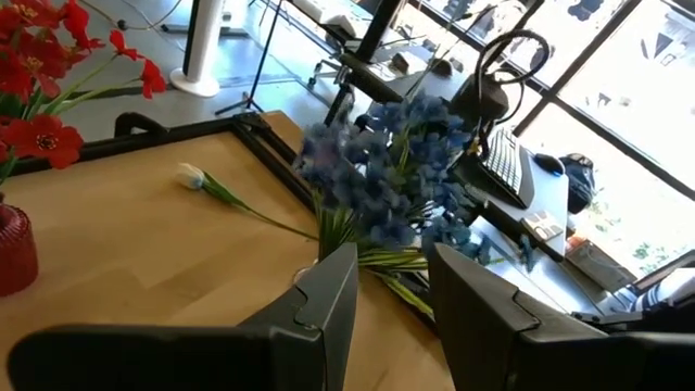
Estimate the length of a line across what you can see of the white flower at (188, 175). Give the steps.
Real span ≈ 4.4 cm
Opposite edges: (177, 172), (203, 181)
Span in the image = √((203 - 177)² + (181 - 172)²) = 28 px
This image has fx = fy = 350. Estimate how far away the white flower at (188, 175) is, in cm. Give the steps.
Depth = focal length × real span / span in the image = 350 × 4.4 / 28 = 55.0 cm
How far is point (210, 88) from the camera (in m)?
2.419
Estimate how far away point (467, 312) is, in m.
0.072
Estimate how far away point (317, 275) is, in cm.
8.1
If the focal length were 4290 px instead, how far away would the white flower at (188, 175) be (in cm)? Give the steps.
Depth = focal length × real span / span in the image = 4290 × 4.4 / 28 = 674.1 cm
